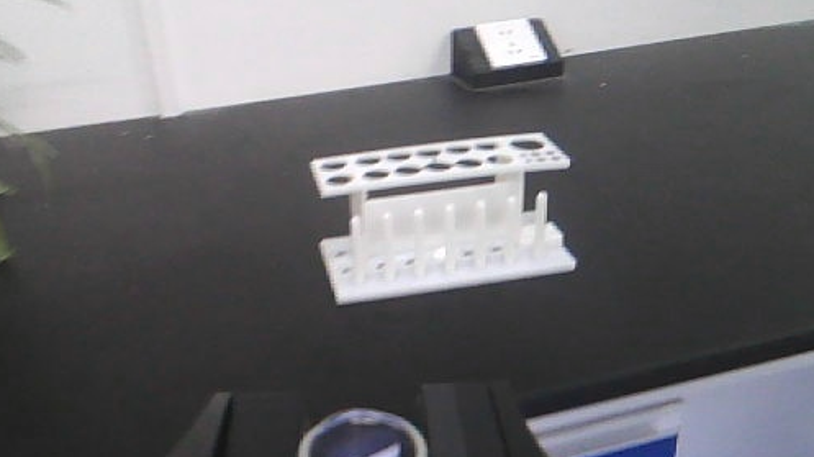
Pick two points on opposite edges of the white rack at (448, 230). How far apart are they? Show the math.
Actual size ≈ 13.5 cm
Endpoints: (436, 143), (456, 288)
Size in the image = sqrt((456 - 436)^2 + (288 - 143)^2) = 146 px
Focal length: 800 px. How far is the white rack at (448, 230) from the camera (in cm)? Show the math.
Depth = focal length * actual size / size in the image = 800 * 13.5 / 146 = 74.0 cm
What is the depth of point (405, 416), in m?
0.531
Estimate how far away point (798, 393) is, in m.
1.295
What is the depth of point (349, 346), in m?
0.634
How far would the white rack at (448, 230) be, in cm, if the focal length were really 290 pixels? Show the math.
Depth = focal length * actual size / size in the image = 290 * 13.5 / 146 = 26.8 cm
